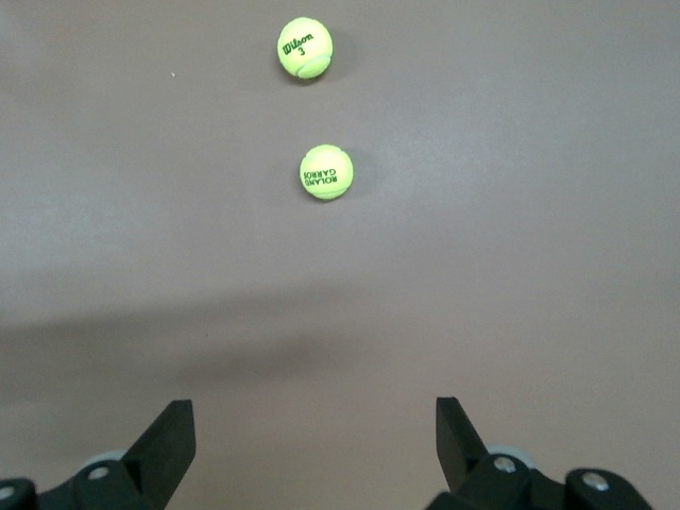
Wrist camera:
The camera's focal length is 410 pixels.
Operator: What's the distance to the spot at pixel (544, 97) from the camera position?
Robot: ~21.5 in
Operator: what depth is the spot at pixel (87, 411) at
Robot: ~23.7 in
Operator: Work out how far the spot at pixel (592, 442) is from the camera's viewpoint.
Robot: ~22.9 in
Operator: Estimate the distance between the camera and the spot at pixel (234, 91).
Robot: ~21.9 in
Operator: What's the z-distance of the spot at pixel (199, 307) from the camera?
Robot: ~23.0 in
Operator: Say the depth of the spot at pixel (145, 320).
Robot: ~23.1 in
